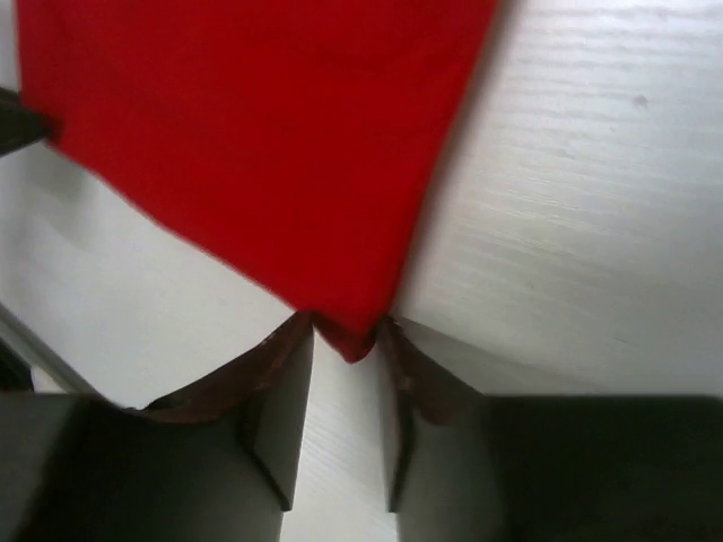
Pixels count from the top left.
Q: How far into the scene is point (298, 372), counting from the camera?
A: 118 mm
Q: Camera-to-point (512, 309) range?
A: 124 mm
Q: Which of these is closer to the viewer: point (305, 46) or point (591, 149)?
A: Point (591, 149)
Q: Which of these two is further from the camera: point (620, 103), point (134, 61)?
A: Point (134, 61)
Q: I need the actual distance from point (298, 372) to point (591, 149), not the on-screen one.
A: 91 mm
